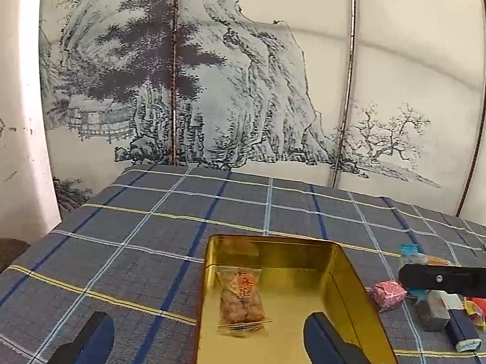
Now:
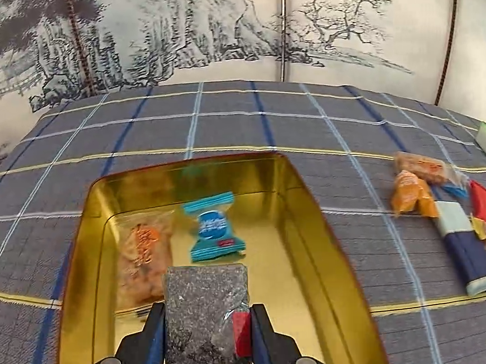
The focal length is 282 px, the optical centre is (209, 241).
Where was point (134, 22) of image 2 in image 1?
[223, 110]
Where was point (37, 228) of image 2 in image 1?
[142, 258]
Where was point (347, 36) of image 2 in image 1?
[390, 152]
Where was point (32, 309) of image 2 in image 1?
[141, 313]
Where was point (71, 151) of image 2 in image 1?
[167, 208]
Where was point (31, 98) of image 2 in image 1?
[117, 148]
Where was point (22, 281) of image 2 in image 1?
[130, 292]
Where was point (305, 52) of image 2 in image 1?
[355, 163]
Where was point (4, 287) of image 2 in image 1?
[111, 293]
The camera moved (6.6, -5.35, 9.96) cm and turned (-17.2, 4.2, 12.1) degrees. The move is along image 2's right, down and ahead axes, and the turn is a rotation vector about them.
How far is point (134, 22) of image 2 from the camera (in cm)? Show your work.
In image 1: (223, 110)
Lens distortion: too large to triangulate
Depth by eye ≈ 48.9 cm
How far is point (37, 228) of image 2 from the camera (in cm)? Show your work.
In image 1: (142, 258)
Lens distortion: too large to triangulate
Depth by eye ≈ 27.0 cm
